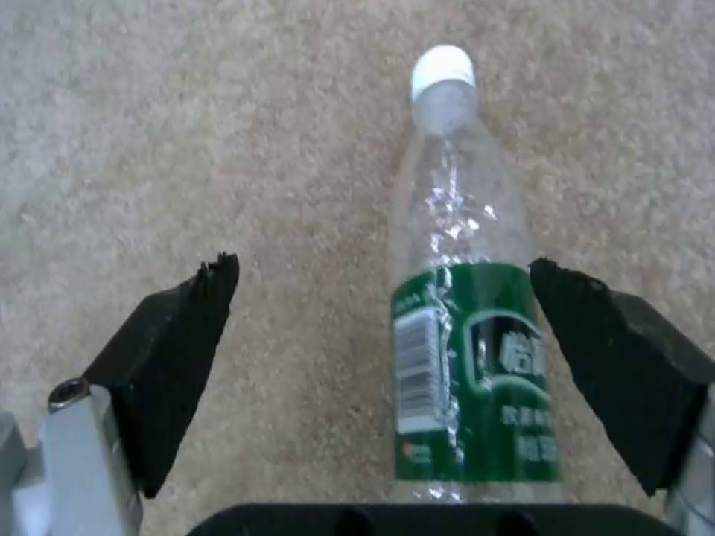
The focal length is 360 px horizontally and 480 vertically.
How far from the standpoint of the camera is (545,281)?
114mm

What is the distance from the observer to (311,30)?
0.221m

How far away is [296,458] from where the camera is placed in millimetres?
171

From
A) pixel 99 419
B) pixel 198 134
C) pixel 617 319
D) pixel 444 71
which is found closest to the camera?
pixel 99 419

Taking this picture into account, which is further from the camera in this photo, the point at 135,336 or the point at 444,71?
the point at 444,71

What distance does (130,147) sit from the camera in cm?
21.6

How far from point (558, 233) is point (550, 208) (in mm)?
10

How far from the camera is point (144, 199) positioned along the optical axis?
20.8 cm

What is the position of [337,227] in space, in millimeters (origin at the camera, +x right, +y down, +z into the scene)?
(-11, -17, 193)

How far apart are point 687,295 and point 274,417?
0.654ft

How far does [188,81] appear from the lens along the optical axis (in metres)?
0.222

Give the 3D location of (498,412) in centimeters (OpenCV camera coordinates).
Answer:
(4.2, 3.2, 10.8)

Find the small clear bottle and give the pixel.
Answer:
[465, 299]

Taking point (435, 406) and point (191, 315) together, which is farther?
point (435, 406)

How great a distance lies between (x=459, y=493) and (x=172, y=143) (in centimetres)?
20.6

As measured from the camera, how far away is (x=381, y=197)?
0.194 meters

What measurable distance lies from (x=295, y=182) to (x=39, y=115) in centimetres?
17.1

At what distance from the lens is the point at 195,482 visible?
173mm
